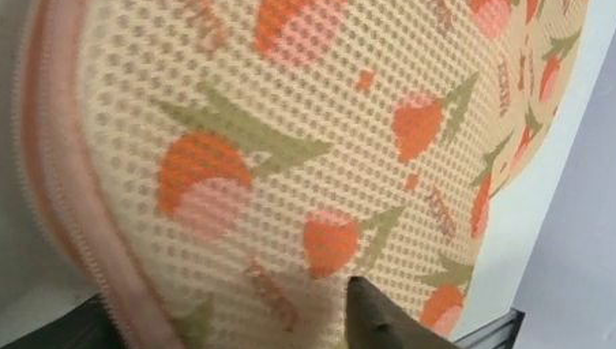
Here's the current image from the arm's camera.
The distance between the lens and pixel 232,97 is 121 mm.
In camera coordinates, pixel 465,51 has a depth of 181 mm.
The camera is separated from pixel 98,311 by 108 mm.
